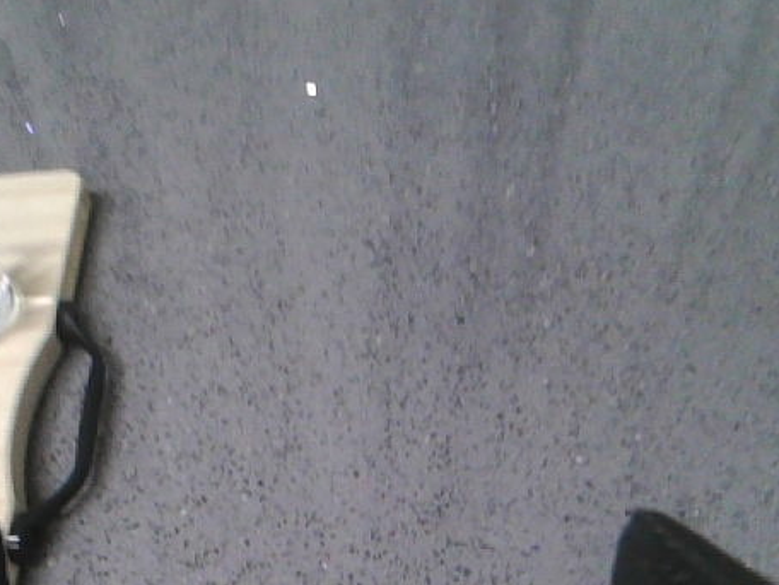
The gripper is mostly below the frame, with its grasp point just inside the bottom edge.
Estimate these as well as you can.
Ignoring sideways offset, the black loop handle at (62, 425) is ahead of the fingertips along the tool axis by 20 centimeters.
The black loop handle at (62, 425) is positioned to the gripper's left.
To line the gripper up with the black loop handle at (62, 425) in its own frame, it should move 10 centimeters to the left and 7 centimeters down.
